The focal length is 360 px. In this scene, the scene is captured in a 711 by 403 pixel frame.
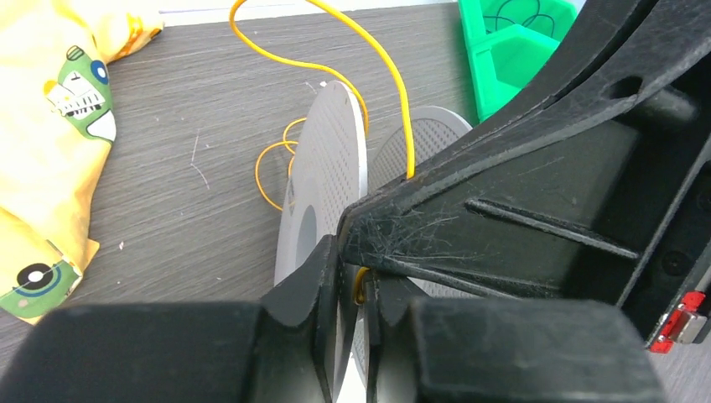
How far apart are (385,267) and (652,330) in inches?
2.85

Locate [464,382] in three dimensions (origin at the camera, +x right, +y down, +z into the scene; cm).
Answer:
(0.9, 1.4, 2.9)

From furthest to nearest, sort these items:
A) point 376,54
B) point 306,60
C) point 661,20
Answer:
point 376,54 → point 306,60 → point 661,20

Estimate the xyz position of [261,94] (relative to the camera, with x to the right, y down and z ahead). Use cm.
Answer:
(-9.9, -11.4, 37.9)

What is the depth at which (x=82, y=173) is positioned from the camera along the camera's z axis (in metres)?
0.262

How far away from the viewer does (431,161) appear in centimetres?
10.2

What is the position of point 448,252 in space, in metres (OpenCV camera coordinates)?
(0.026, 0.013, 0.100)

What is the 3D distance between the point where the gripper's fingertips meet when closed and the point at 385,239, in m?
0.056

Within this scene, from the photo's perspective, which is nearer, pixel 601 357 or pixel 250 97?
pixel 601 357

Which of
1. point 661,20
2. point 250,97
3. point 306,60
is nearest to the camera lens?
point 661,20

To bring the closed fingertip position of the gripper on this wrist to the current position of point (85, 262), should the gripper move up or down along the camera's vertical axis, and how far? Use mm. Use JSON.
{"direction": "down", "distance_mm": 23}

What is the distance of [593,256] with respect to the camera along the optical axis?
0.106m

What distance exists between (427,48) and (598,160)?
1.535ft

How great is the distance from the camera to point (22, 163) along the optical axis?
0.257 m

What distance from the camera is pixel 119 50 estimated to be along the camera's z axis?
31.7 centimetres

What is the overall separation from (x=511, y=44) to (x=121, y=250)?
505mm

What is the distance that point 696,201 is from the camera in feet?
0.300

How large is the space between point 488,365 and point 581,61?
107 mm

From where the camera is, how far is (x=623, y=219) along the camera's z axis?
101 mm

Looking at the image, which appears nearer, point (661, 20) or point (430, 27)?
point (661, 20)

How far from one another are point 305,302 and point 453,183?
0.047 metres

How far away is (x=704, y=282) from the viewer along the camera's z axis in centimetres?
9.6

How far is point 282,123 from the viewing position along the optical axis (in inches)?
14.68

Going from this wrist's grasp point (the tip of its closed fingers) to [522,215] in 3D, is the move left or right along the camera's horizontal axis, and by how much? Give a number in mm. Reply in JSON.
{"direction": "right", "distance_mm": 48}

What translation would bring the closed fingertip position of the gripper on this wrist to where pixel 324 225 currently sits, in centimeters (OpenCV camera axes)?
(-1.2, -0.8, 2.1)

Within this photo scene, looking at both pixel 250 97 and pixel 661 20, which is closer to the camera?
pixel 661 20

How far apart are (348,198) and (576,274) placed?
8.4cm
